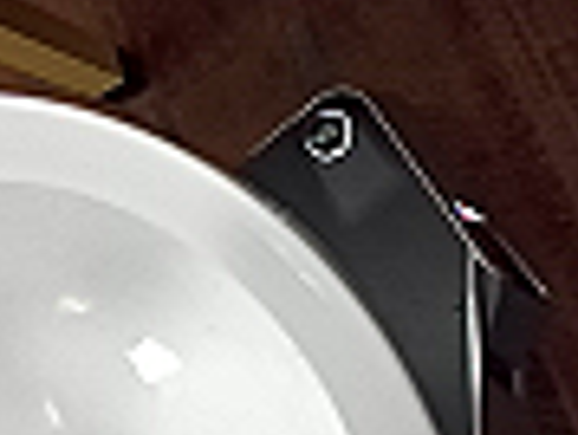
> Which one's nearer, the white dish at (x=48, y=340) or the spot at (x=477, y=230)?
the white dish at (x=48, y=340)
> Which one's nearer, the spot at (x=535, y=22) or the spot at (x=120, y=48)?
the spot at (x=535, y=22)
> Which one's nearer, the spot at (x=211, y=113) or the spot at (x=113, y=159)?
the spot at (x=113, y=159)
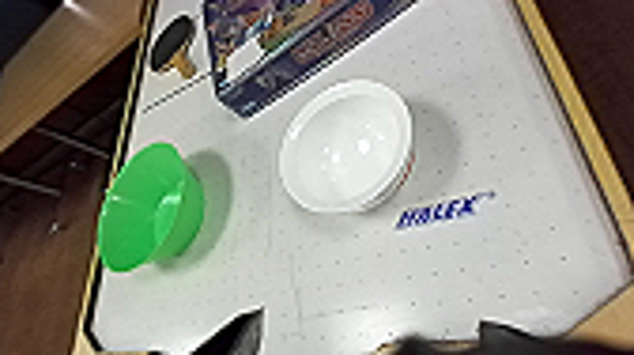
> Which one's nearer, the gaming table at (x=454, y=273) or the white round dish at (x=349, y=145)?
the gaming table
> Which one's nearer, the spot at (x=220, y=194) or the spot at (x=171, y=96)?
the spot at (x=220, y=194)
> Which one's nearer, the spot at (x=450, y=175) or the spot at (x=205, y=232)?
the spot at (x=450, y=175)
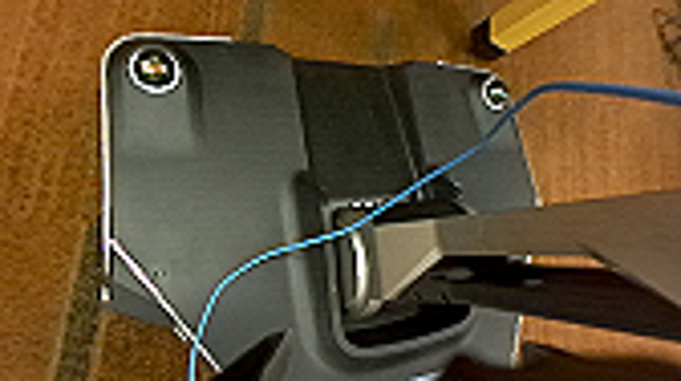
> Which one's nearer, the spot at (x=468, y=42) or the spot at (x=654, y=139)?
the spot at (x=468, y=42)
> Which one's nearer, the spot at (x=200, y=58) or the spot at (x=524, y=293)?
the spot at (x=524, y=293)
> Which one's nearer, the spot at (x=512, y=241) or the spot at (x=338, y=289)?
the spot at (x=512, y=241)
